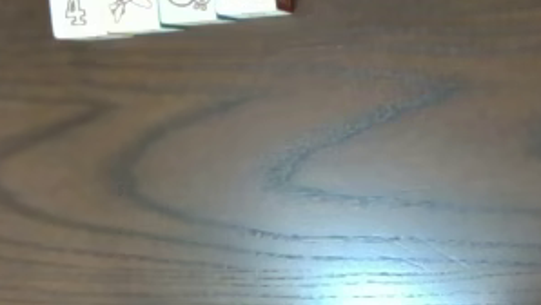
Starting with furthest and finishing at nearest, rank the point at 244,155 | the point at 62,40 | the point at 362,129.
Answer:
the point at 62,40 > the point at 244,155 > the point at 362,129

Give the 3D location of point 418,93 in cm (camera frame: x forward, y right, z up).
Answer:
(29.0, 7.5, 3.0)

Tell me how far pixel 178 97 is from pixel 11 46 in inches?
4.27

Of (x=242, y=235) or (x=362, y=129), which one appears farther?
(x=242, y=235)

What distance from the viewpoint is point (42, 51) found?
355mm

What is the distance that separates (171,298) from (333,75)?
0.16 metres

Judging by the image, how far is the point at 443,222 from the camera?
29.5 centimetres

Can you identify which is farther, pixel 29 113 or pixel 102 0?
pixel 29 113

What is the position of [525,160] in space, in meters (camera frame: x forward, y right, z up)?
(0.278, 0.126, -0.004)

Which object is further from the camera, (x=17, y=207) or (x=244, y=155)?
(x=17, y=207)

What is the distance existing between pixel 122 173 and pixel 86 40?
0.253 feet

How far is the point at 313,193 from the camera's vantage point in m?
0.32

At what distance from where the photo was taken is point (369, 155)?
30.3 centimetres

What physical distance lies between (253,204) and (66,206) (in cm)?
11.8

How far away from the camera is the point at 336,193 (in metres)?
0.31

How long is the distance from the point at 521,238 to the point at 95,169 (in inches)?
9.46

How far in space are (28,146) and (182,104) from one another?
104mm

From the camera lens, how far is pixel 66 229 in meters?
0.37

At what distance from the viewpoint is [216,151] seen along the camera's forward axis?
0.33m

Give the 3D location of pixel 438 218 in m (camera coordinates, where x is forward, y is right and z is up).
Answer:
(0.296, 0.087, -0.034)

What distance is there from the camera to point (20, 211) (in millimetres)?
377

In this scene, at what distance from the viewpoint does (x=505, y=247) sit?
0.942 feet

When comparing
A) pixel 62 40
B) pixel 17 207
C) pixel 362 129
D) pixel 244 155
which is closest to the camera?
pixel 362 129
